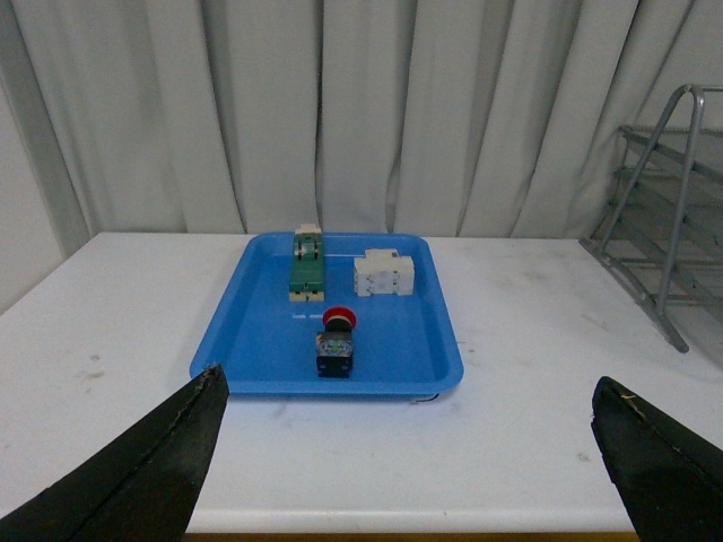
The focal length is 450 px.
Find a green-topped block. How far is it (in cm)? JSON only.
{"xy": [306, 263], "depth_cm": 60.1}
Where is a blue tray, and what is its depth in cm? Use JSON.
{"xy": [261, 351], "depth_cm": 49.7}
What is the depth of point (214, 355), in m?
0.460
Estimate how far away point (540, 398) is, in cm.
44.6
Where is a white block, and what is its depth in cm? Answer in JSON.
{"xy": [383, 274], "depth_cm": 58.6}
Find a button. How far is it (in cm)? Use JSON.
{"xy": [337, 342], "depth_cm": 46.5}
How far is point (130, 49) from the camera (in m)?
0.569
